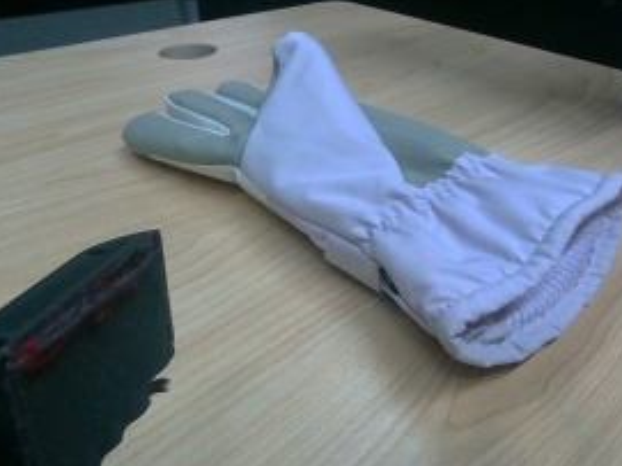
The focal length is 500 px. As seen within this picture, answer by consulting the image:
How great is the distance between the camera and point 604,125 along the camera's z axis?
0.307m

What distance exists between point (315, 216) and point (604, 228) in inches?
4.25

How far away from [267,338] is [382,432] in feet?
0.172

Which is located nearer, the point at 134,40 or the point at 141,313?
the point at 141,313

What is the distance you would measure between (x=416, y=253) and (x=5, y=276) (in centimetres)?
16.1

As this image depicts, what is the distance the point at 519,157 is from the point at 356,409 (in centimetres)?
19.2

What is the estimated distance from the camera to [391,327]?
0.577 ft

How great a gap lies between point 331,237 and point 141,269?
0.112 metres

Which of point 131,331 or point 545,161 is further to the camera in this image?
point 545,161

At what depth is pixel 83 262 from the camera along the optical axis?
0.263 ft

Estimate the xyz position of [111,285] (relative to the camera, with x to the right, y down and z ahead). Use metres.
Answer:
(-0.029, 0.008, 0.076)

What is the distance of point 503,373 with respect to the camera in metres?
0.156

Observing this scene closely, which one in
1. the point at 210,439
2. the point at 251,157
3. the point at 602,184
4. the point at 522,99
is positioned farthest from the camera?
the point at 522,99

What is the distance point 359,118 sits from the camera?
0.214 meters

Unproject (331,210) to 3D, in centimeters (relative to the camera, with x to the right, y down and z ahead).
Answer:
(0.8, -0.9, 18.7)

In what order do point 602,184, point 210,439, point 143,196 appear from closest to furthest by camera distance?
point 210,439, point 602,184, point 143,196

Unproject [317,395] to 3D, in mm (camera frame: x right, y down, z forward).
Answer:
(2, 50, 154)

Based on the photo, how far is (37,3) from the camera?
94.0 cm

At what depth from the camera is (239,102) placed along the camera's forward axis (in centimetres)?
29.8

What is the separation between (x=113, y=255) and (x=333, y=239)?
11.4 centimetres

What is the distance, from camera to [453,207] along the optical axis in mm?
178

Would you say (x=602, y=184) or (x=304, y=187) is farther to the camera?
(x=304, y=187)

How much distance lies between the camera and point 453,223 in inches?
6.81
